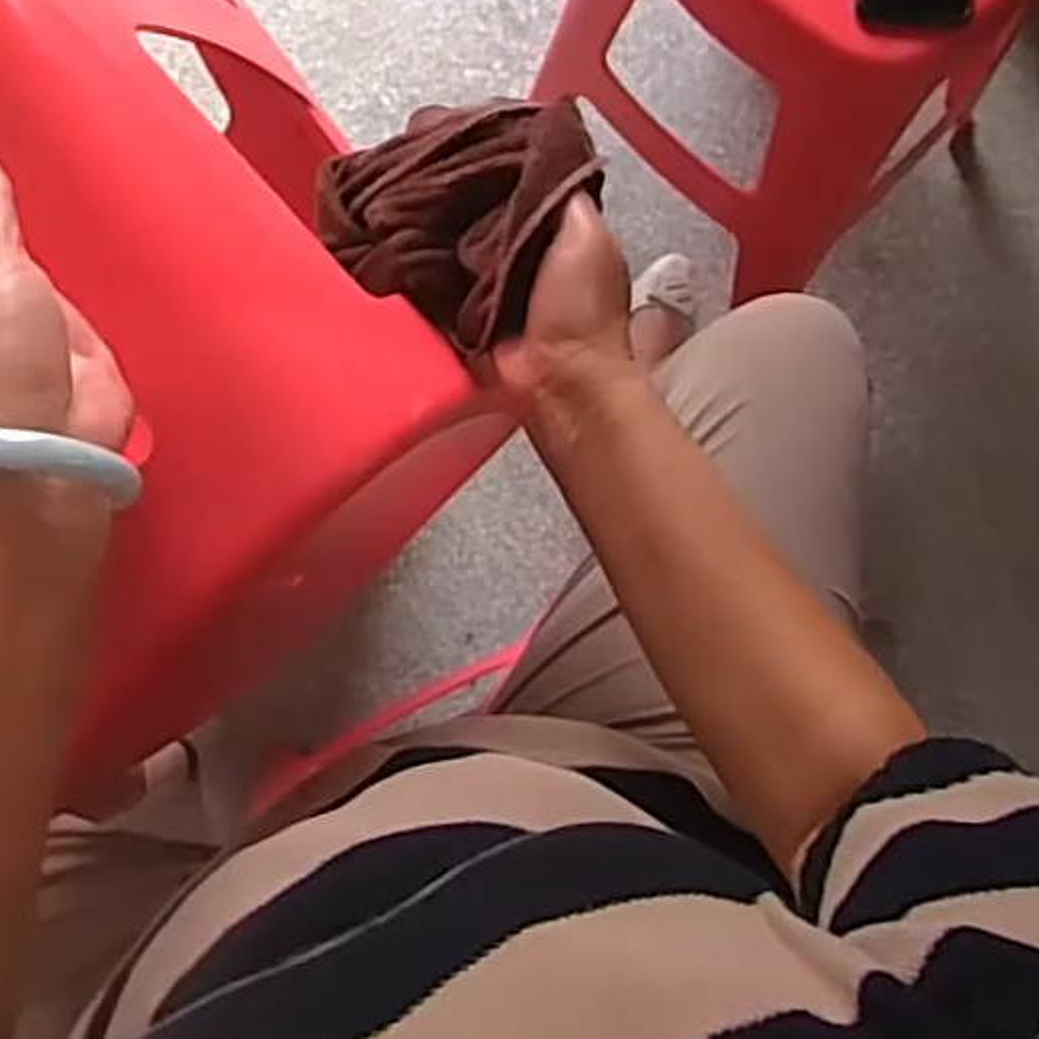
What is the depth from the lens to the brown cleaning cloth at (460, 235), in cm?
55.4
